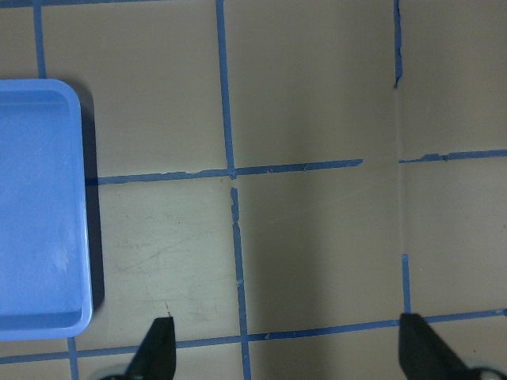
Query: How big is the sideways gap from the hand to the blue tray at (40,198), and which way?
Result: left 11.9 in
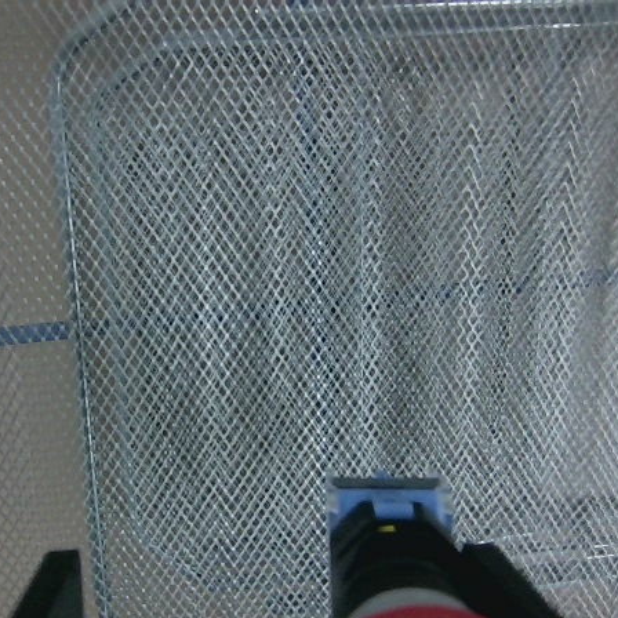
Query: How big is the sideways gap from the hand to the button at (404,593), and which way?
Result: right 1.2 in
